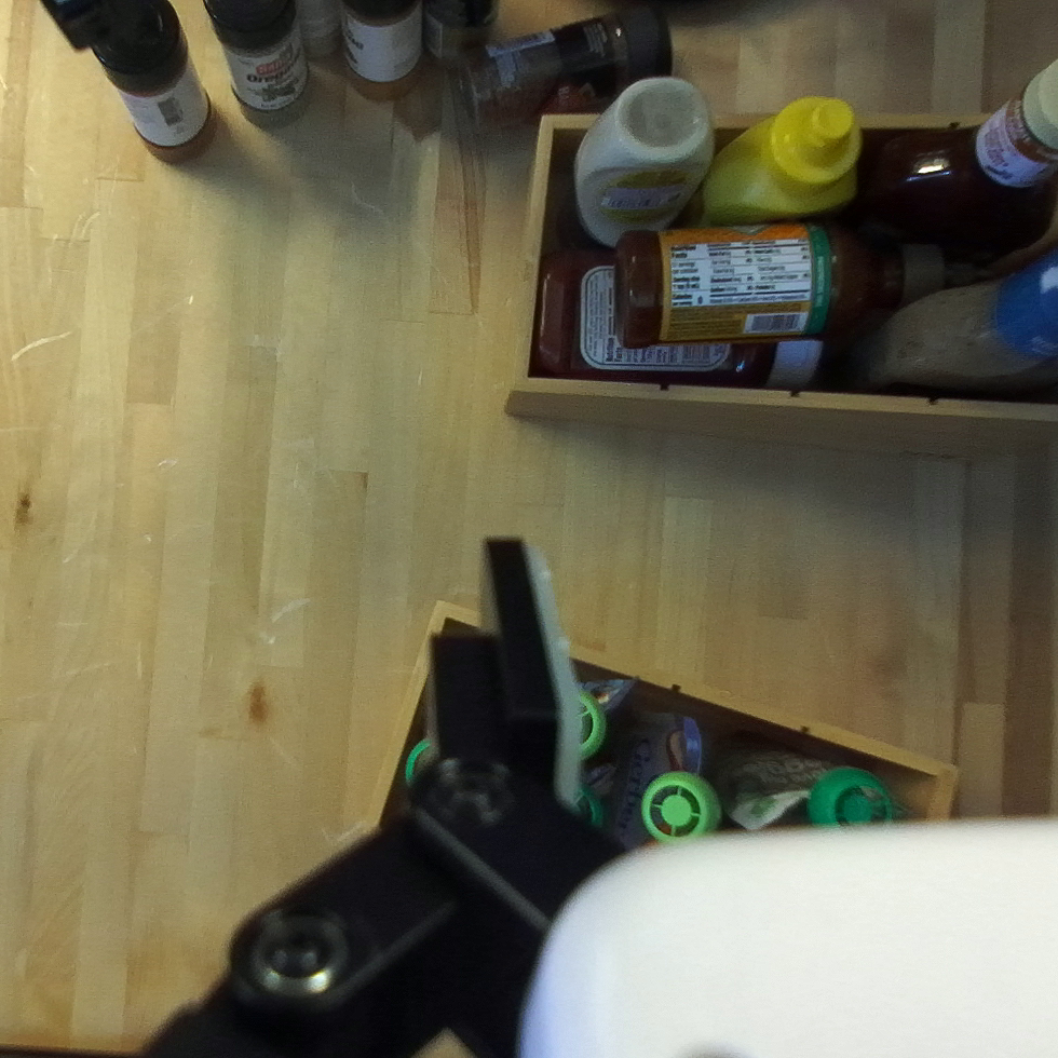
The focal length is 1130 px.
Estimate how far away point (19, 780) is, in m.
0.634
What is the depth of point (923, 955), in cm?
7.9
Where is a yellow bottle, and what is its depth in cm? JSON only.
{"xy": [780, 176], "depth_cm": 51.2}
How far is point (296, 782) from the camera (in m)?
0.633
